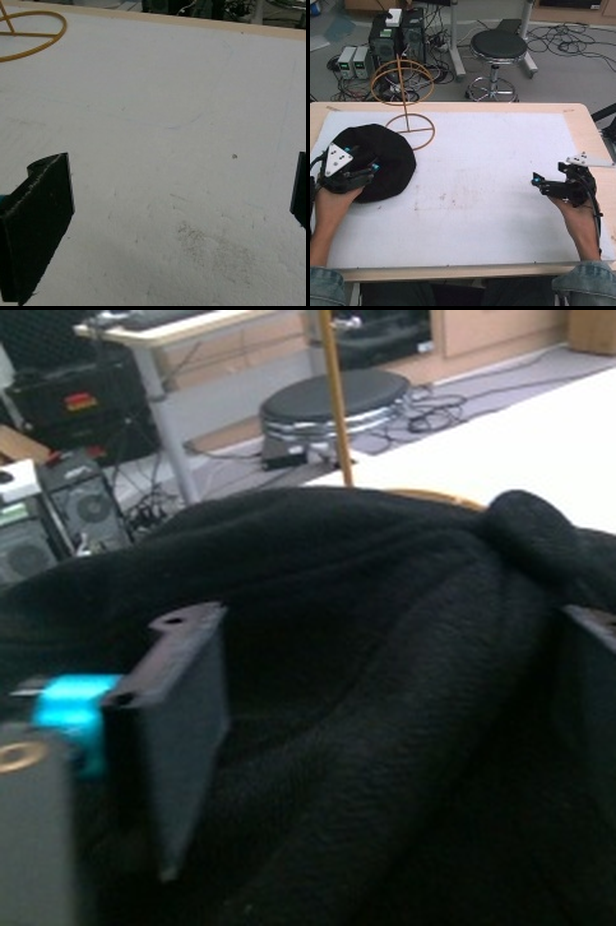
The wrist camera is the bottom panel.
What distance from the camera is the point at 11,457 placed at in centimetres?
210.1

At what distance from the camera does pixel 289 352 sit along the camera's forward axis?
1.833m

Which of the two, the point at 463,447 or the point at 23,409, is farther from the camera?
the point at 23,409

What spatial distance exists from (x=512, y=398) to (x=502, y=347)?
579 mm

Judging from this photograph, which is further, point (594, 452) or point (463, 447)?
point (463, 447)

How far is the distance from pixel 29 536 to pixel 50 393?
54.54 inches

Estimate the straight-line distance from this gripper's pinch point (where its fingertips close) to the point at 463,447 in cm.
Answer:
34.7

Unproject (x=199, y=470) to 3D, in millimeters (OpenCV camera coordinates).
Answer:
(-436, -596, 2272)

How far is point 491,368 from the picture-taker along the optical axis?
109.14 inches

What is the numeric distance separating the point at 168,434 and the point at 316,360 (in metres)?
0.588

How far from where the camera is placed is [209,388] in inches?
67.35

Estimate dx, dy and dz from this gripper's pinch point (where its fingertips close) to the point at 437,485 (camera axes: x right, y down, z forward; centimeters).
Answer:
(7.2, -9.6, 25.6)

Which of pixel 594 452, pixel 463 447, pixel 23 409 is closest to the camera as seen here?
pixel 594 452

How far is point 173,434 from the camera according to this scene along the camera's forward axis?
1.673 meters

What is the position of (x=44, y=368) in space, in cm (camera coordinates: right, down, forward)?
(-114.2, -109.2, 247.5)

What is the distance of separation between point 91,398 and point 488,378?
1831 mm

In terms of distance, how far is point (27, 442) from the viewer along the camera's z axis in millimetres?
2334

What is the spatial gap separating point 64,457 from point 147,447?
0.974 meters

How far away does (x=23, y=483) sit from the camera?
1.374 m

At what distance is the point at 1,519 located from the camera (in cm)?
128.8

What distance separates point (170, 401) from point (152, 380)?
0.094 m

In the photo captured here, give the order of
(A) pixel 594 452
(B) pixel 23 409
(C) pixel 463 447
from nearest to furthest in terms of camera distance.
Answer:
(A) pixel 594 452, (C) pixel 463 447, (B) pixel 23 409

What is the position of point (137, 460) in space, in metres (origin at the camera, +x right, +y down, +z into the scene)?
(-0.766, -0.713, 2.555)

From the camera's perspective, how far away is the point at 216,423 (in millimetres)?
1774

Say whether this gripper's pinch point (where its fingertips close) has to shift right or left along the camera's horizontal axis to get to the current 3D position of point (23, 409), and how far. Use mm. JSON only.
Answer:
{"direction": "left", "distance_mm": 1193}
